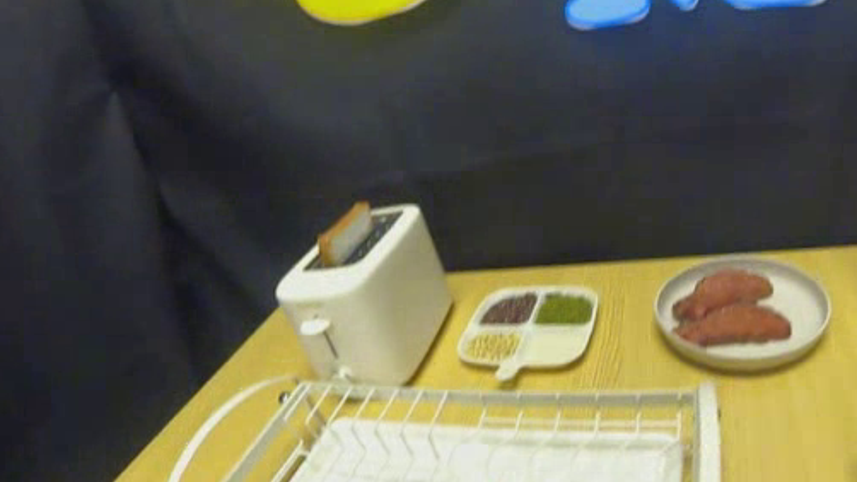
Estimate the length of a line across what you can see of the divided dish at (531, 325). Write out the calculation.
Actual size: about 15.8 cm
Edges: (461, 335), (591, 335)
Size in pixels = 591 - 461 = 130 px
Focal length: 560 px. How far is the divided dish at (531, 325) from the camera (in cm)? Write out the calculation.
Depth = focal length * actual size / size in pixels = 560 * 15.8 / 130 = 68.1 cm
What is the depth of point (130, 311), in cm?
90.2
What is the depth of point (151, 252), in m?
0.95
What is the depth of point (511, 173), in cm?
75.3
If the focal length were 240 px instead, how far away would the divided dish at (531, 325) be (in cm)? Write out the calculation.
Depth = focal length * actual size / size in pixels = 240 * 15.8 / 130 = 29.2 cm
